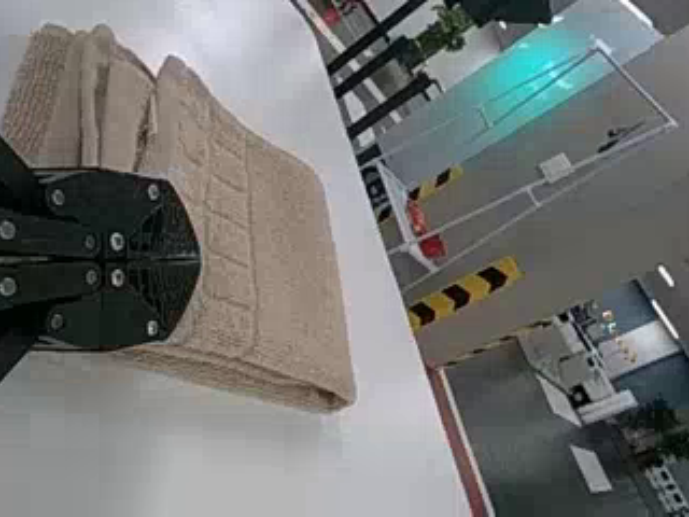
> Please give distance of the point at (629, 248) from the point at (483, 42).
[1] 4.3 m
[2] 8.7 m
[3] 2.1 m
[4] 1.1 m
2
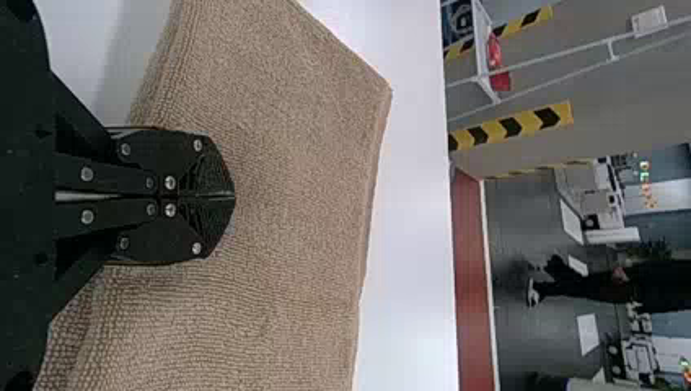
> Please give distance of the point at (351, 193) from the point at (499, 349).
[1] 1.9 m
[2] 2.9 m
2
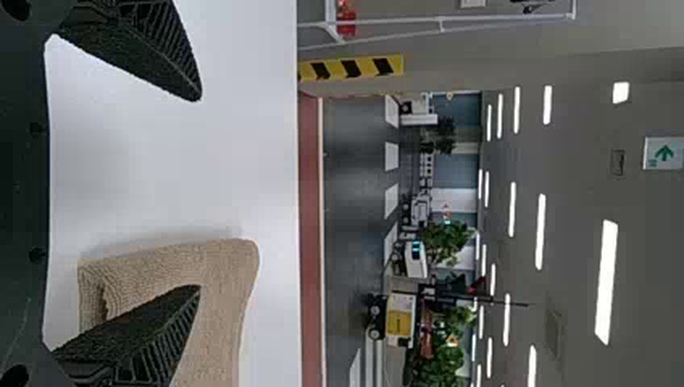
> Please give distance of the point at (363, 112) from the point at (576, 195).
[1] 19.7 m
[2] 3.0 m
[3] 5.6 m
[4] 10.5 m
2
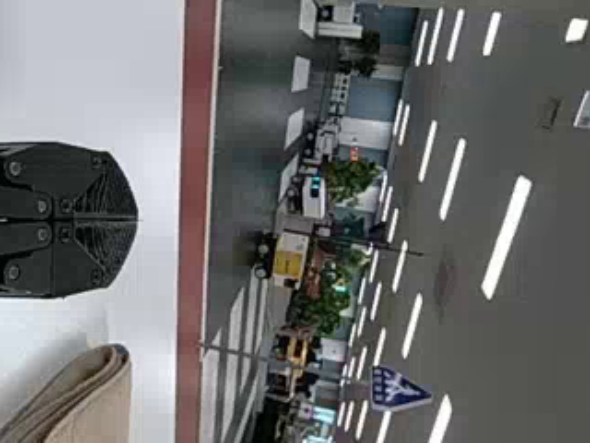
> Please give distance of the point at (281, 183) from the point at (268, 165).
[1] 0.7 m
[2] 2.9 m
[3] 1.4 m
3
